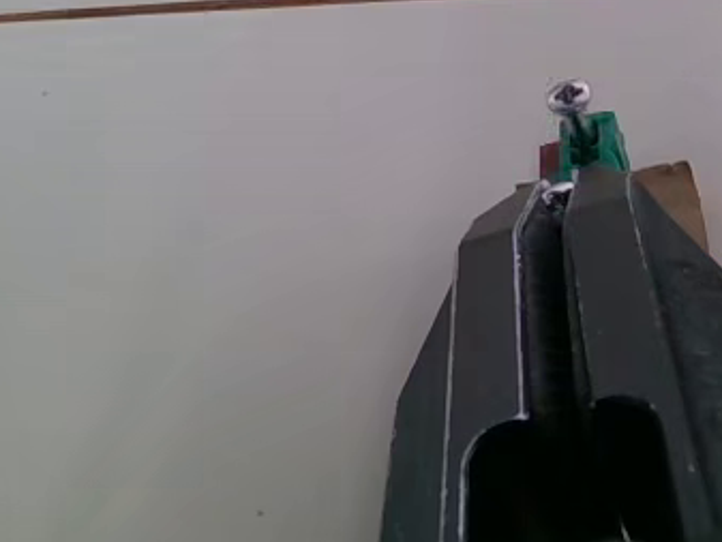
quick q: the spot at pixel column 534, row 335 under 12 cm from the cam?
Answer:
Yep
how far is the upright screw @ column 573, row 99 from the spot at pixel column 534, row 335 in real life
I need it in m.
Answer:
0.041 m
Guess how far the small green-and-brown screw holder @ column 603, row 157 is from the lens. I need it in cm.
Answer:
9.4 cm
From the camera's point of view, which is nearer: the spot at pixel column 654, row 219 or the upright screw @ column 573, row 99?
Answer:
The spot at pixel column 654, row 219
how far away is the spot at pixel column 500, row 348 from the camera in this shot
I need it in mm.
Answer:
70 mm
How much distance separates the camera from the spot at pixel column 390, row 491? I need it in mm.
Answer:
68 mm
